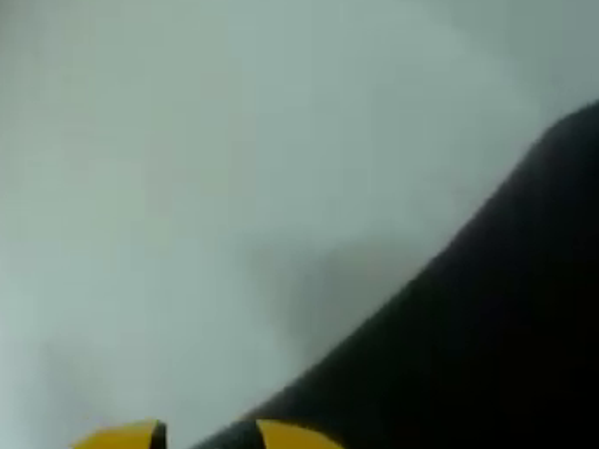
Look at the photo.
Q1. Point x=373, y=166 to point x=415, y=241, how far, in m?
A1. Approx. 0.128 metres

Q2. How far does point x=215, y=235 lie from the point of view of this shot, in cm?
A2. Approx. 63.8 centimetres

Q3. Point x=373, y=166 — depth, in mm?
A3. Approx. 551 millimetres

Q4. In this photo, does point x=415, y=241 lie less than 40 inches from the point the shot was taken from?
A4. Yes

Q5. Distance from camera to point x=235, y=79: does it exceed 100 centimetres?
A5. No

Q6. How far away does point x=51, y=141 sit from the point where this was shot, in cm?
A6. Approx. 72.7 centimetres

